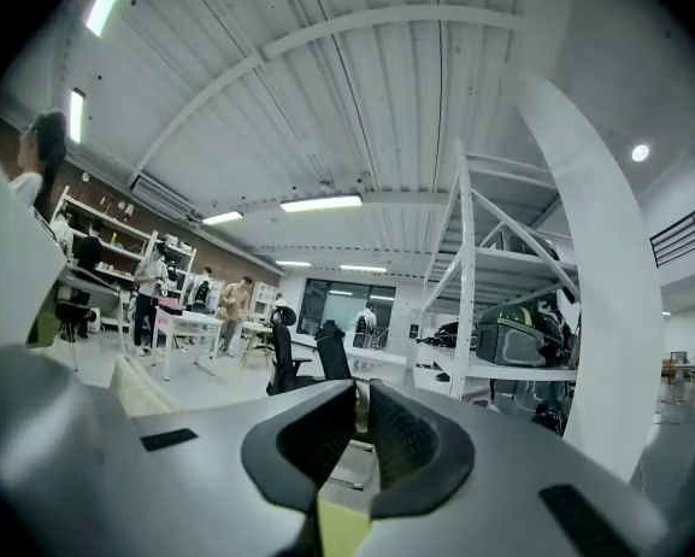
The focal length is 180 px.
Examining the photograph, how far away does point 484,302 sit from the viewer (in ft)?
4.003

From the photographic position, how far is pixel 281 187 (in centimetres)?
261.0

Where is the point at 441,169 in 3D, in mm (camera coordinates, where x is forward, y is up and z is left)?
(1729, 1240, -1019)

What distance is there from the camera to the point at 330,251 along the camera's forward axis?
4617 mm

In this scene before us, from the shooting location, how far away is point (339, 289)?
5.117 metres

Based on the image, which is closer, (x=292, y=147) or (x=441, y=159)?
(x=441, y=159)

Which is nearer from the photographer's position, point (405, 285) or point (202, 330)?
point (202, 330)

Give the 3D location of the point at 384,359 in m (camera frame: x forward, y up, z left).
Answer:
(1.989, -0.959, -0.431)

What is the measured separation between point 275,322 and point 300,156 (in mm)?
1915

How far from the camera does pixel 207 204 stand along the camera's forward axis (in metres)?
3.279

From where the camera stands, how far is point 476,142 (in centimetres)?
127.3

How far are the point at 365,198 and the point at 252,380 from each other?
10.021ft

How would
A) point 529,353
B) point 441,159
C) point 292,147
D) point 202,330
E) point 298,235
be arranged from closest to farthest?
point 529,353
point 441,159
point 292,147
point 202,330
point 298,235

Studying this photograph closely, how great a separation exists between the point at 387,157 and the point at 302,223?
2289mm

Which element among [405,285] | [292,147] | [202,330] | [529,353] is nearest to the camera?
[529,353]

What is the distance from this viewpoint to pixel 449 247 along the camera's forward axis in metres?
1.364

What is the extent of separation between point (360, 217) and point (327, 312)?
2.974 m

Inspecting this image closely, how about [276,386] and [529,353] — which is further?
[276,386]

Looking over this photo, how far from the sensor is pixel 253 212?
3.083 metres

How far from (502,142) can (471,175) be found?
1267 mm

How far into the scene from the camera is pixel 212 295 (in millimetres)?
3667

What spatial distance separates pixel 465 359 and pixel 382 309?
14.639 feet

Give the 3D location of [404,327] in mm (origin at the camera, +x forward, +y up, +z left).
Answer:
(4591, -1301, -1503)
